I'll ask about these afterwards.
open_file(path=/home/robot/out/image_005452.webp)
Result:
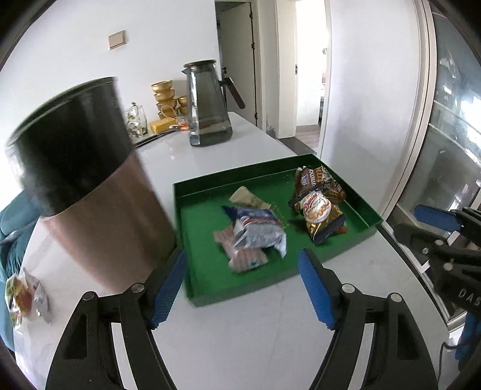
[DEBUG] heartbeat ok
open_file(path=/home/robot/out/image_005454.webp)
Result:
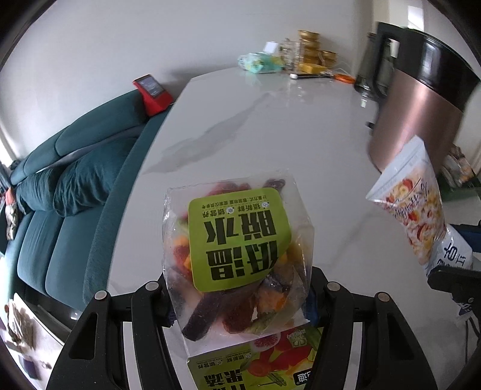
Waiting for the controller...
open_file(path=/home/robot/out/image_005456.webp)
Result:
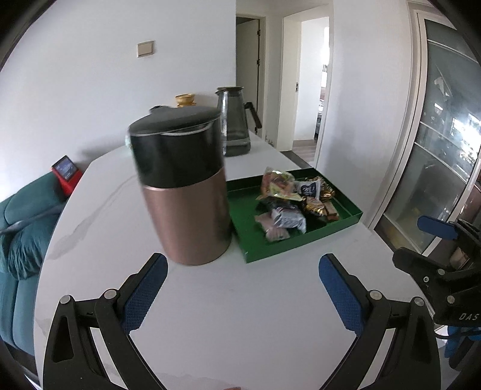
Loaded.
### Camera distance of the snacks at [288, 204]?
It's 373 mm away.

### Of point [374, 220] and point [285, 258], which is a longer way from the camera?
Point [374, 220], it's more distant.

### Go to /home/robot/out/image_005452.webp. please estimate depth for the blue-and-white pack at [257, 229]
The blue-and-white pack at [257, 229] sits about 211 mm away.

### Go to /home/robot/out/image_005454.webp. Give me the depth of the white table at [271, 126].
The camera is 313 mm from the white table at [271, 126].

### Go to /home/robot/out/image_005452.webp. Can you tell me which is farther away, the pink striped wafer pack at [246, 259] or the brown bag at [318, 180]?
The brown bag is further.

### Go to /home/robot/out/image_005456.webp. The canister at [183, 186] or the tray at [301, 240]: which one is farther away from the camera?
Farther: the tray

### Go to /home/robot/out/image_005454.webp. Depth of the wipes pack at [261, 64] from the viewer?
513 mm, roughly.

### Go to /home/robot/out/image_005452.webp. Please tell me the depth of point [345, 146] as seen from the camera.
Roughly 1265 mm.

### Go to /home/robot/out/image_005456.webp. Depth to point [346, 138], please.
Roughly 1290 mm from the viewpoint.

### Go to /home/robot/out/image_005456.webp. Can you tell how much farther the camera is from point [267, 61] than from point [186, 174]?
1589 mm farther.

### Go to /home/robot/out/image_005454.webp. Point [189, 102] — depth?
I'd estimate 430 mm.

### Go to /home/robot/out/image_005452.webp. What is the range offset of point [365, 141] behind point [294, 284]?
Just about 836 mm.

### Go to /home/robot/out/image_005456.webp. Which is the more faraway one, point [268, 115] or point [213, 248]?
Point [268, 115] sits farther back.

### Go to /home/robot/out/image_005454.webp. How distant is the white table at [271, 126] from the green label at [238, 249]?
They're about 298 mm apart.

